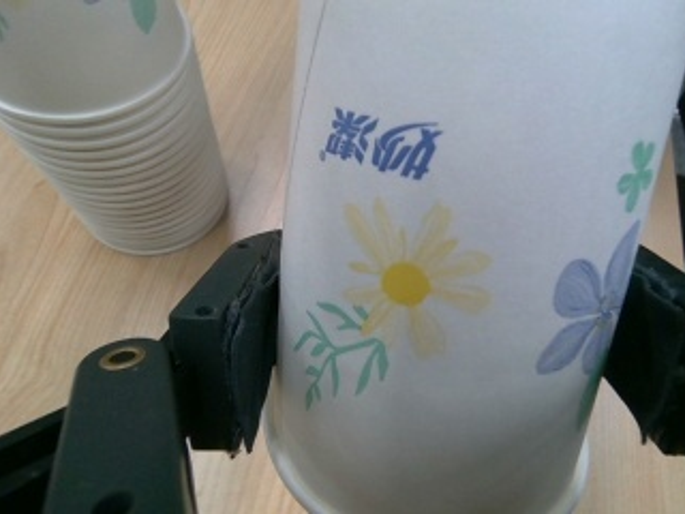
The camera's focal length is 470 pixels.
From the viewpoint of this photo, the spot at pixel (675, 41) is 0.056 m away.
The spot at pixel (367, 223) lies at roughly 0.066 m from the camera.
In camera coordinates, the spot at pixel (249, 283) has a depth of 0.082 m.
